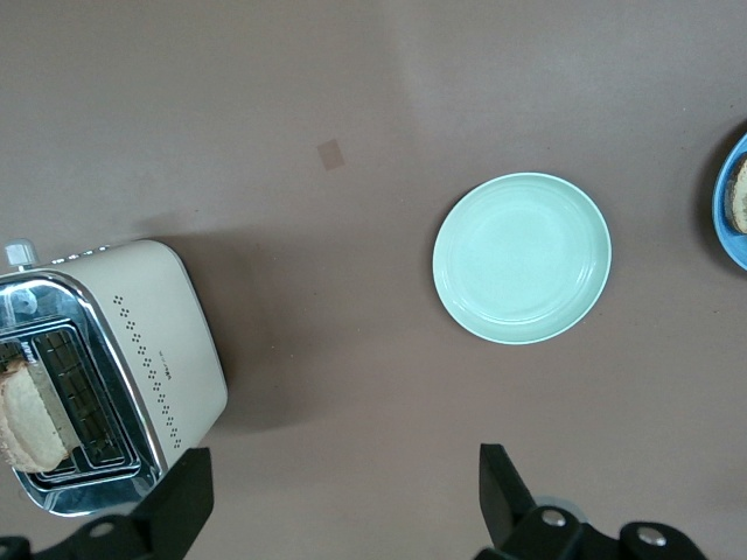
Operator: If someone looks at a mirrored copy of this photo, which side, right or left, should they search for the toaster?
Robot: right
Operator: If someone said the camera shows the toaster on the gripper's right, would you agree or disagree?
Robot: disagree
